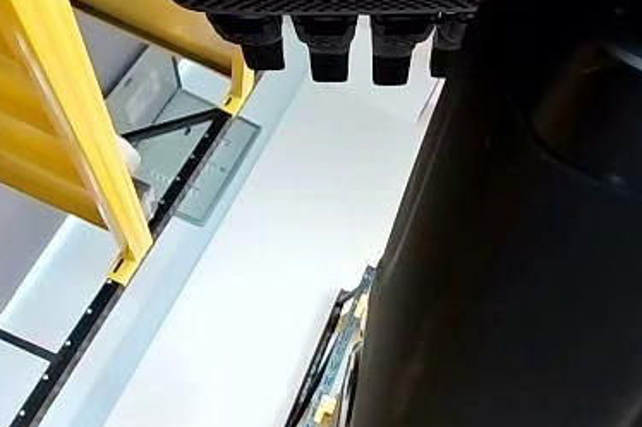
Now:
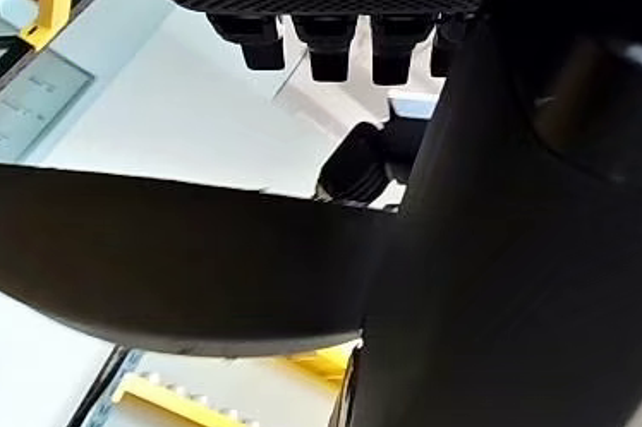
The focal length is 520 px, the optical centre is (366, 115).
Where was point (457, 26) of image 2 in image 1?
on the gripper
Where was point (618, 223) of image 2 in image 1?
on the gripper
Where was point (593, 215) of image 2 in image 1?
on the gripper
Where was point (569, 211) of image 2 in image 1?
on the gripper
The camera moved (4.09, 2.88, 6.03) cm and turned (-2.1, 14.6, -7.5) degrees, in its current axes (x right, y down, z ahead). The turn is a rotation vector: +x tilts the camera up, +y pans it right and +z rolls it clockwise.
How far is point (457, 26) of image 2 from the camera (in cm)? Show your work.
In image 1: it moves with the camera, so can't triangulate
Depth by eye ≈ 11.5 cm
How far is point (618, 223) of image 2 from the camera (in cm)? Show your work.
In image 1: it moves with the camera, so can't triangulate
Depth by eye ≈ 6.0 cm
